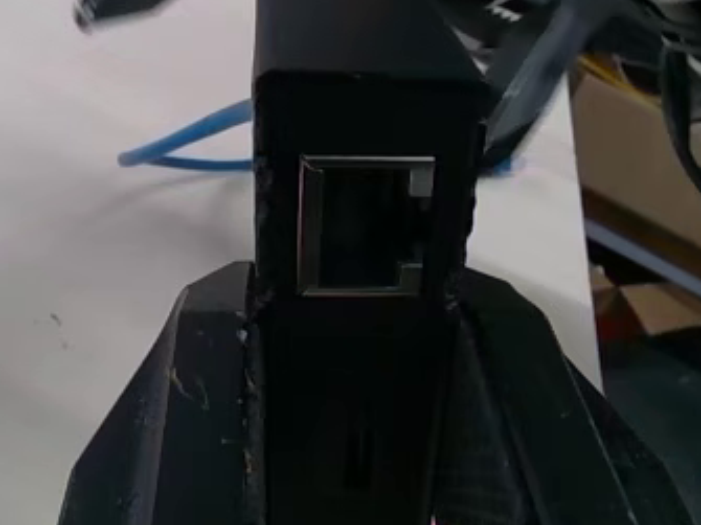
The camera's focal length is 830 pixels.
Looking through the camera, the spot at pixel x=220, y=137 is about 368 millimetres away.
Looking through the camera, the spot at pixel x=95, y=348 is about 251 millimetres away.
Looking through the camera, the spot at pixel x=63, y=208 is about 293 millimetres away.
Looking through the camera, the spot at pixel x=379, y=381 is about 85 millimetres away.
